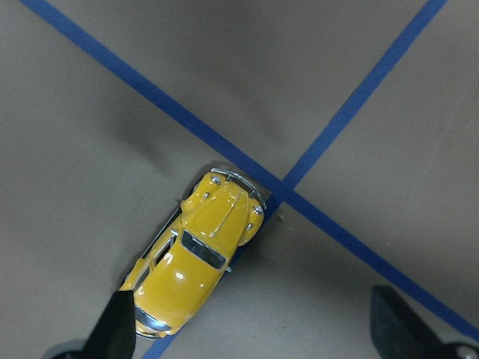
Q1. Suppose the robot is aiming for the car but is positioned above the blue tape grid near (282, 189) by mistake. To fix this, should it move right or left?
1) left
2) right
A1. 1

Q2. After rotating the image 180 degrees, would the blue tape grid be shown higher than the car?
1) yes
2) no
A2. 2

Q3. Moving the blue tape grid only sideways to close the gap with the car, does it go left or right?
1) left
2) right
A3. 1

